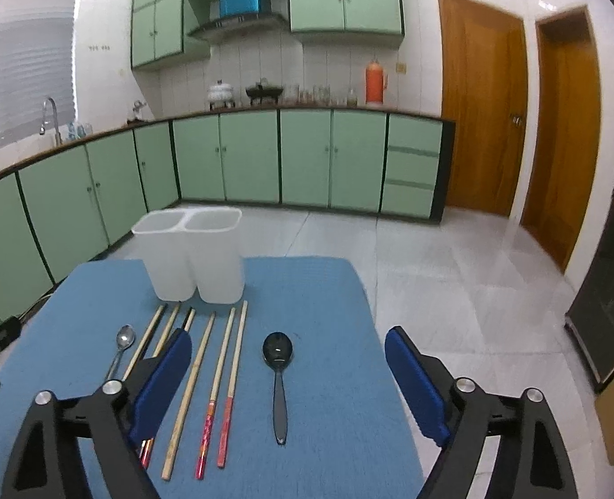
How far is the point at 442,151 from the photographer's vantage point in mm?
1605

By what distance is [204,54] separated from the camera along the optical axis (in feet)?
6.341

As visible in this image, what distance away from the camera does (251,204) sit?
2.169m

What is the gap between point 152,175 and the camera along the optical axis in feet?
5.977

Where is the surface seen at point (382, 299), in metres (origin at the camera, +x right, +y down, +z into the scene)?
(0.339, 0.223, 1.182)

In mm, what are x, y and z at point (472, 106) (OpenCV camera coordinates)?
(1460, -1238, 1812)

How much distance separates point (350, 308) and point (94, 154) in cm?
171.8

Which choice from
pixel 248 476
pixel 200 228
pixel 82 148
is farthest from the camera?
pixel 82 148

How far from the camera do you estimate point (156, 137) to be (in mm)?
1781

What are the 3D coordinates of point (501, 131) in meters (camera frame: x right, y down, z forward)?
(1.774, -1.062, 1.836)

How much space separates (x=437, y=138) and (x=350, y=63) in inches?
39.80

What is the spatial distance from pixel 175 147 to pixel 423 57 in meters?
2.239

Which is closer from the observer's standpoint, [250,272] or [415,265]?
[250,272]

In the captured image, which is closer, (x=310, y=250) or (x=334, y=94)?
(x=310, y=250)

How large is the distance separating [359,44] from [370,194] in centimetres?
129.9

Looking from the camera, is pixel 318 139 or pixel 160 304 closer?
pixel 160 304

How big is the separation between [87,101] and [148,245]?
2261 millimetres

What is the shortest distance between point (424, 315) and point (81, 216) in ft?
6.241

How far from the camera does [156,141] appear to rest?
1785mm

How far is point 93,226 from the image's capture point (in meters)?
1.306

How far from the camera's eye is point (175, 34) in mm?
1565

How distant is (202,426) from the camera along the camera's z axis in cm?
21.4

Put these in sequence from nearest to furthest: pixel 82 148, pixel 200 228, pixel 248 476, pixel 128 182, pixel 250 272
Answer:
pixel 248 476 → pixel 200 228 → pixel 250 272 → pixel 82 148 → pixel 128 182
